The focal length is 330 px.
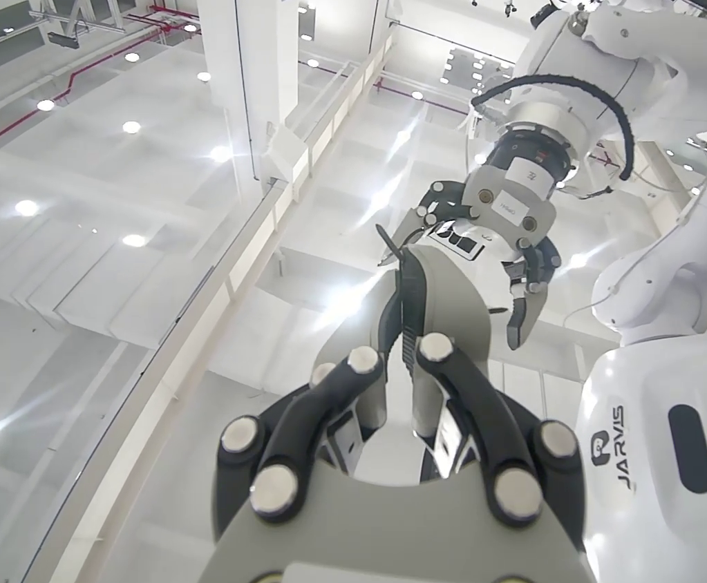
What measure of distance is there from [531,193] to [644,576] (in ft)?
1.077

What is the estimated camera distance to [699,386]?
257 millimetres

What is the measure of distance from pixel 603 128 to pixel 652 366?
0.239 metres

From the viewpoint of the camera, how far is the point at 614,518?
0.885 ft

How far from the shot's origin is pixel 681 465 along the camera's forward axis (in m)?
0.236

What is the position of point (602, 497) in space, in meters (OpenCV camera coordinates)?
(0.235, 0.196, 0.287)

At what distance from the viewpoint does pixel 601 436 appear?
30.6 centimetres

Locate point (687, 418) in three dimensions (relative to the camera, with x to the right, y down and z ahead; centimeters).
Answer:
(29.2, 11.4, 25.0)

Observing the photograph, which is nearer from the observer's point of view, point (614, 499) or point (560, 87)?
point (560, 87)

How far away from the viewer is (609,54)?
8.71 inches

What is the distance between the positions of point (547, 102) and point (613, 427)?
30.9 centimetres

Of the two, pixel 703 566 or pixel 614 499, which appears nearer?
pixel 703 566

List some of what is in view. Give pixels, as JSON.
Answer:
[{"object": "thin black plastic zip tie", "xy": [388, 241]}]

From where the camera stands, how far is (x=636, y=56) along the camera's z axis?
0.723 feet

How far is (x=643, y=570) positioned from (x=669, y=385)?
16.0 cm

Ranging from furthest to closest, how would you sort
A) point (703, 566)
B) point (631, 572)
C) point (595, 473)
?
point (595, 473)
point (631, 572)
point (703, 566)

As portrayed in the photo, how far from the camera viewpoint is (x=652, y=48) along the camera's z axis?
0.710 feet

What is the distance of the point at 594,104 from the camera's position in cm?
22.6
